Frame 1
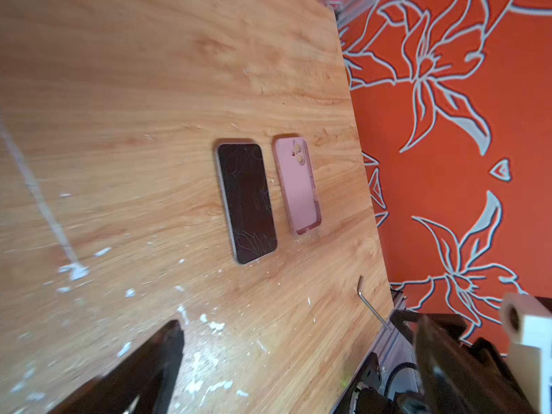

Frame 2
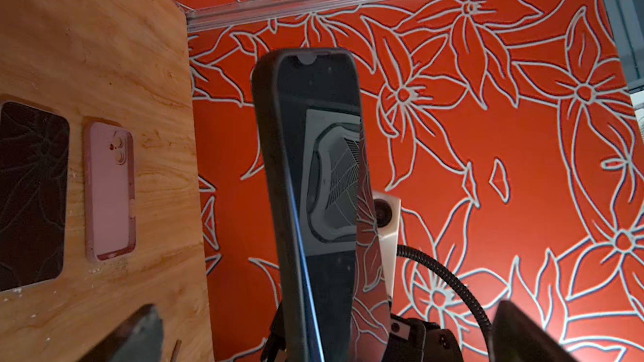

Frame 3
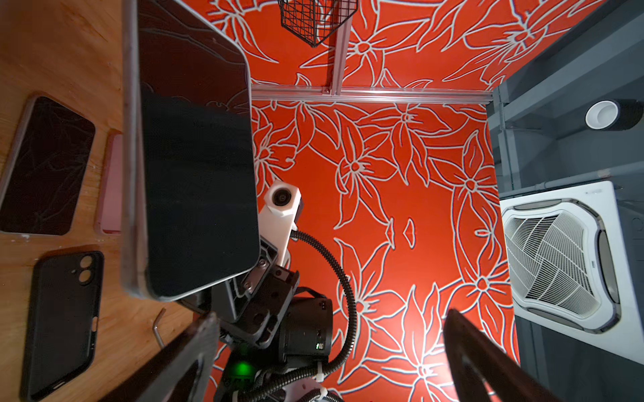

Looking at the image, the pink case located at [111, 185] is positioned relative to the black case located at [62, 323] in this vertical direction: up.
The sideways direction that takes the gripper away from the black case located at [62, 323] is right.
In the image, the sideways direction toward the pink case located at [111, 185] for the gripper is left.
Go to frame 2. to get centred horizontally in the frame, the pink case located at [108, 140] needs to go right.
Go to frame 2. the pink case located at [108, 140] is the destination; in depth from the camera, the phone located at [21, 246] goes farther
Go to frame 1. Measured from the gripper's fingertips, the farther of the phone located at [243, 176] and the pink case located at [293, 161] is the pink case.
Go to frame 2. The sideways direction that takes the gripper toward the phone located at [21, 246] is left.
